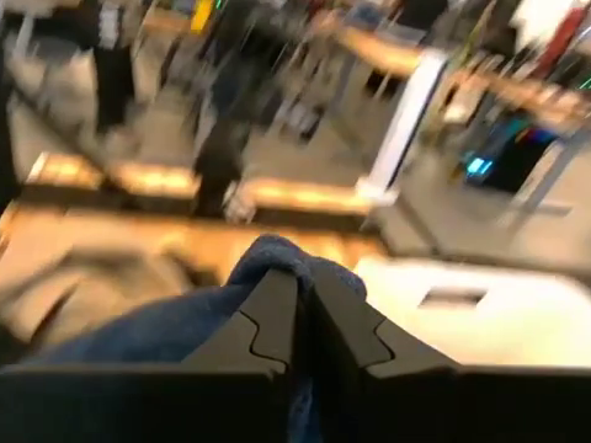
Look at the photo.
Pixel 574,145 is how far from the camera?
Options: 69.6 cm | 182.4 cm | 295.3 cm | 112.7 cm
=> 295.3 cm
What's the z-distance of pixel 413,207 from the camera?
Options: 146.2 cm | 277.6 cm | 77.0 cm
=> 277.6 cm
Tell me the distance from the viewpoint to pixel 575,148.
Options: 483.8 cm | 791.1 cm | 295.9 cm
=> 295.9 cm
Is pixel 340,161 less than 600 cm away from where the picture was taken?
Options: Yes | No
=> Yes
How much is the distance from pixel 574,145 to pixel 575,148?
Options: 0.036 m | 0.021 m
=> 0.021 m
